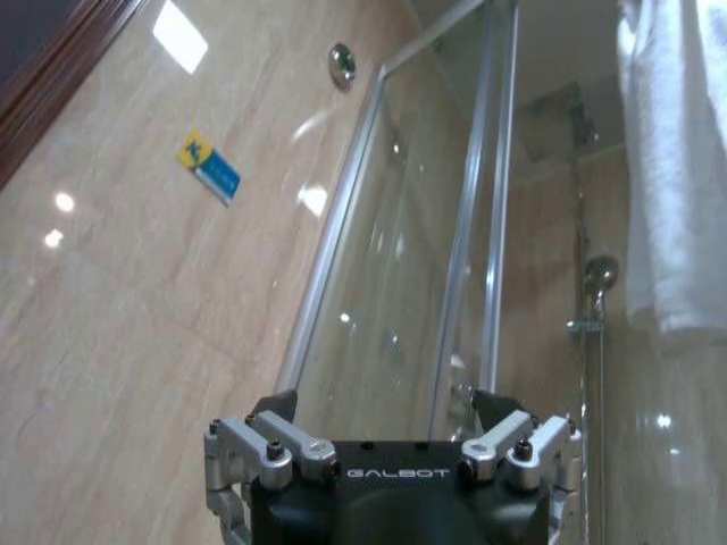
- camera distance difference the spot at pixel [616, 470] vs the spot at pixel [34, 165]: 54 cm.
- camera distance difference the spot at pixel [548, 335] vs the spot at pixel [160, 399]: 75 cm.
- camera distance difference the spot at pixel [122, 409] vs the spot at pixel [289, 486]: 47 cm.
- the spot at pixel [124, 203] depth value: 63 cm.
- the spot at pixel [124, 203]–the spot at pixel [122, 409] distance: 26 cm.
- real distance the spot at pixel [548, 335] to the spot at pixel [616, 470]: 40 cm.
